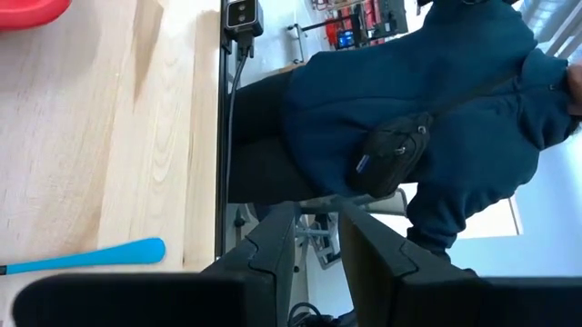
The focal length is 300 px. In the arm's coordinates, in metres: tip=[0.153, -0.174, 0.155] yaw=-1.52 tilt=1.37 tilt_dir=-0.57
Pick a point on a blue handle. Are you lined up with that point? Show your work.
Blue handle: at (140, 252)
Where the gripper would land if lowered vertically: (13, 259)
Offset right in the image ≈ 0.080 m
Offset up in the image ≈ 0.027 m
Image right, in the arm's axes = (cos(yaw), sin(yaw)) = (cos(-1.52), sin(-1.52)) = (0.051, -0.999)
Image up, in the arm's axes = (-sin(yaw), cos(yaw)) = (0.999, 0.051)
Move = offset right · image right + offset up · image up = 0.080 · (0.051, -0.999) + 0.027 · (0.999, 0.051) = (0.031, -0.079) m
Target = tip + move = (0.153, -0.174) + (0.031, -0.079) = (0.184, -0.253) m
Distance to move = √(0.031² + (-0.079)²) = 0.085 m
Lined up (within 0.02 m)? 0.085 ≥ 0.02, so no
